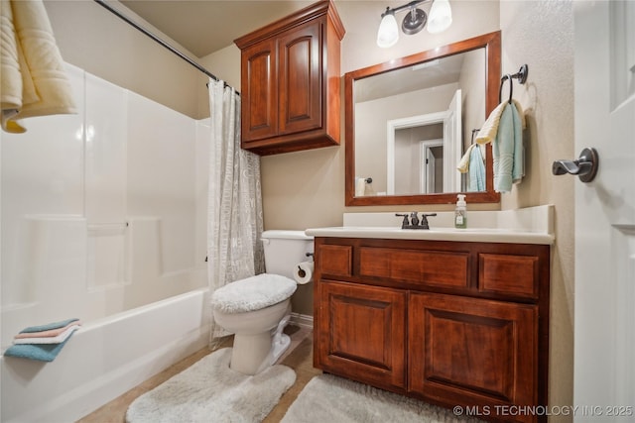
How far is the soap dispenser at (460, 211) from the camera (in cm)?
121.1
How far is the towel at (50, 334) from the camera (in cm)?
85.8
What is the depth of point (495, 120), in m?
0.957
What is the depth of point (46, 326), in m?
0.921
